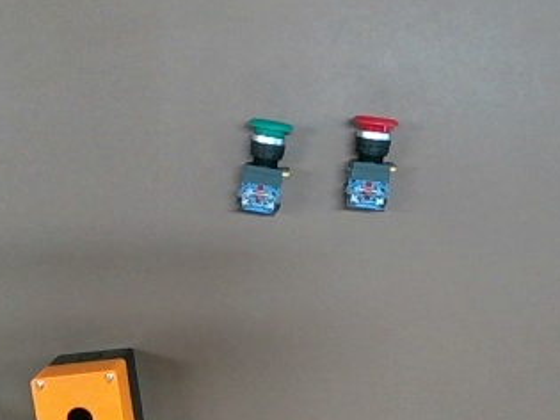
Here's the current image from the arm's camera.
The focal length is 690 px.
[request] The point at (x=520, y=337) is how far from the camera?
[reply] The depth is 61.2 centimeters.
[request] how far away is the point at (x=296, y=353) from the camera in this shot
[reply] I'd estimate 61.9 centimeters.
[request] How far back from the lens is the point at (x=104, y=344)?
[reply] 62.2 centimeters, roughly.
[request] how far away is the point at (x=489, y=378) from the camera in this shot
[reply] It's 61.7 centimeters away.
[request] Tell me the distance from the camera to the point at (x=290, y=276).
[reply] Roughly 61.1 centimeters.
[request] What's the z-distance of the point at (x=16, y=139) from the camera?
[reply] Roughly 60.4 centimeters from the viewpoint.
[request] In this picture, how far from the camera is the point at (x=169, y=225)?
[reply] I'd say 60.9 centimeters.
